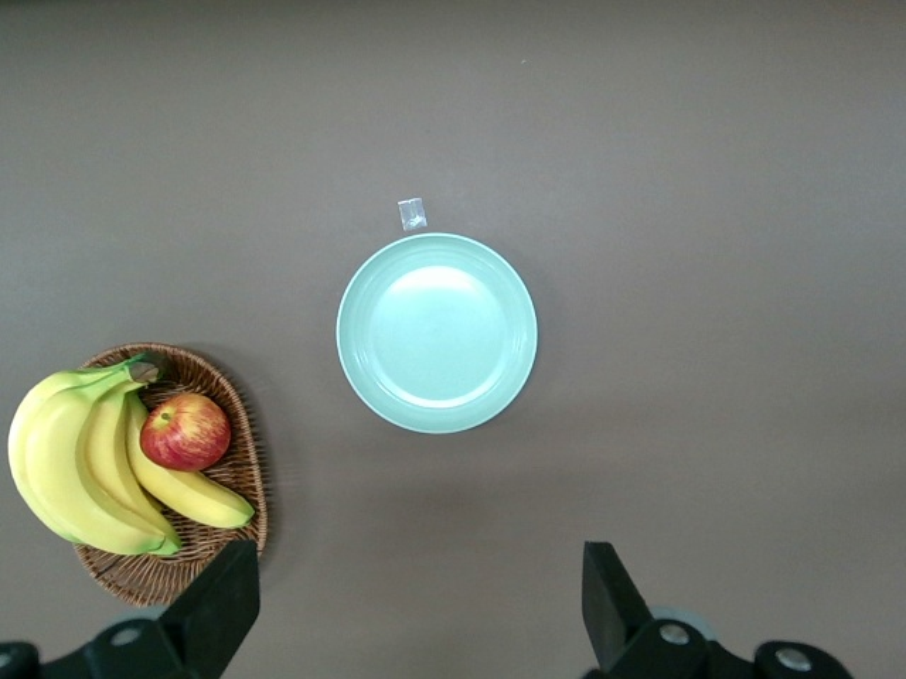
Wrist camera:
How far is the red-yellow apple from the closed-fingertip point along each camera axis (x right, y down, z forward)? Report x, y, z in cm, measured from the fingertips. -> -23.8, 1.6, 33.7
